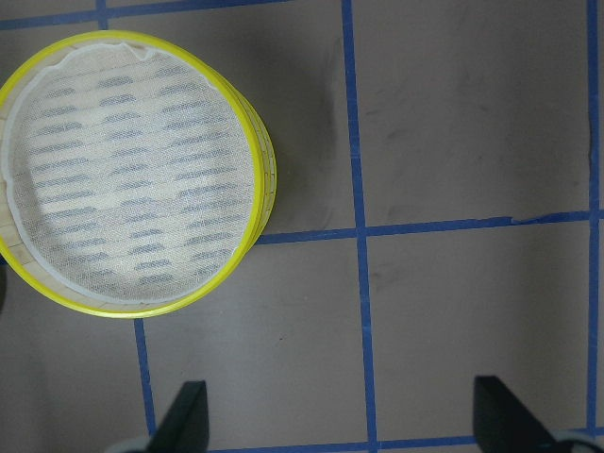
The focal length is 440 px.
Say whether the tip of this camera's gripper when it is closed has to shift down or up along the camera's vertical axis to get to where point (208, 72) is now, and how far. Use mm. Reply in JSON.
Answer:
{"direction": "up", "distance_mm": 169}

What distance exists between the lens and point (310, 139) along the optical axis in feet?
1.443

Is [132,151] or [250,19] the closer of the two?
[132,151]

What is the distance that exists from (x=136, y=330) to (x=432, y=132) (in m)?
0.375

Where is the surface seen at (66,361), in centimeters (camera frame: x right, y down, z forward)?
(-26.6, 15.2, 47.9)

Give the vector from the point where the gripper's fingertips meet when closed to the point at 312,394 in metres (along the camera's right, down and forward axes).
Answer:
(-0.005, 0.127, 0.317)

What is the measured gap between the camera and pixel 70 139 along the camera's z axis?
35.5cm

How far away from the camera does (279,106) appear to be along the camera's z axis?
1.432ft

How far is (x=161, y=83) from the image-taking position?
0.346 m

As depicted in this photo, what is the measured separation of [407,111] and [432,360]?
26.3cm

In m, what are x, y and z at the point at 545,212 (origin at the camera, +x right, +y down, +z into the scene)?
(0.242, -0.011, 0.444)

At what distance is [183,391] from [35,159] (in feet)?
0.998

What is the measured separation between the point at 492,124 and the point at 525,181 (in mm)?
68

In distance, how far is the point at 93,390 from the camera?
483mm

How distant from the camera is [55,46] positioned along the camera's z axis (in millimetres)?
317

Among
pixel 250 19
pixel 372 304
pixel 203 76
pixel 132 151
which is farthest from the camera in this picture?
pixel 372 304

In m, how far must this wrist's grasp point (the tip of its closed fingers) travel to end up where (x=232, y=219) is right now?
0.225

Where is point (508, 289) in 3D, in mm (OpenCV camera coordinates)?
(209, 69, 455)

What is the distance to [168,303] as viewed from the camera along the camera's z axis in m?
0.346

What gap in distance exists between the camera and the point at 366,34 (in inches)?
16.74

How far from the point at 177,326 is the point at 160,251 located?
13.5 centimetres

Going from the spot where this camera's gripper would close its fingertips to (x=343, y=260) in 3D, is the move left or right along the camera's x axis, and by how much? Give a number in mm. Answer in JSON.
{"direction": "right", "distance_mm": 27}

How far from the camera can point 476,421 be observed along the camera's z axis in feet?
0.473

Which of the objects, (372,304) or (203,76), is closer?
(203,76)

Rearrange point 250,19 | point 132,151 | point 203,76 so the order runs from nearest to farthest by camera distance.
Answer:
point 203,76 < point 132,151 < point 250,19

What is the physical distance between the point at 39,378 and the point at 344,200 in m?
0.392

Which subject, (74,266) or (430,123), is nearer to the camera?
(74,266)
